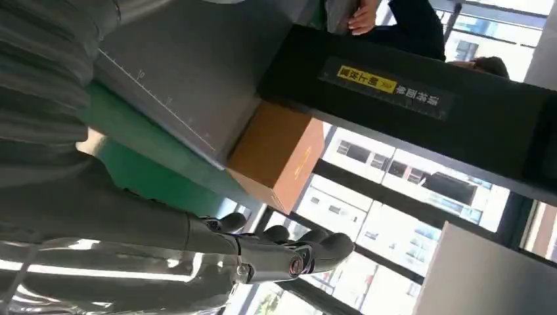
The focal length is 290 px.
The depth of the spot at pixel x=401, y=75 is 448 mm.
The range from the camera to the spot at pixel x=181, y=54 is 316 mm.
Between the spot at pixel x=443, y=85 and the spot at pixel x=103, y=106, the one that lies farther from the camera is the spot at pixel x=443, y=85.
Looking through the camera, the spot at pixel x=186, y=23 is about 302 mm away.
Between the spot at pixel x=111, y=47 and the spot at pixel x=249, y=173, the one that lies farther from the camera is the spot at pixel x=249, y=173.
